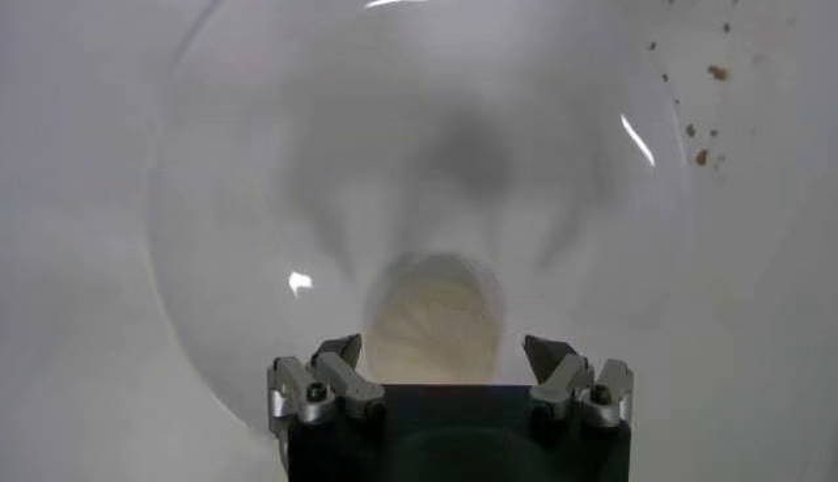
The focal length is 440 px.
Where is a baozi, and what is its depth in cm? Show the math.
Location: (434, 318)
Edges: (368, 331), (499, 331)
Apparent size = 499 - 368 = 131 px
True size ~ 8.2 cm
Distance = focal length * true size / apparent size = 440 * 8.2 / 131 = 27.5 cm
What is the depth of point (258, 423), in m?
0.251
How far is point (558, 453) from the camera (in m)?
0.134
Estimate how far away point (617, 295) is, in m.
0.285
